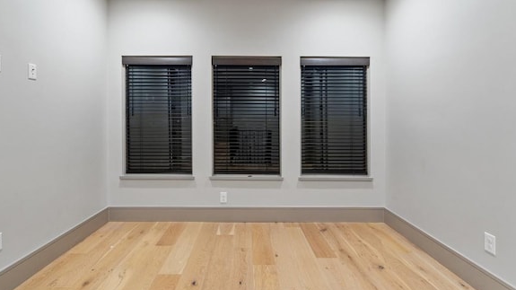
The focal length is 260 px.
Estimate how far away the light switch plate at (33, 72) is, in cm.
205.9
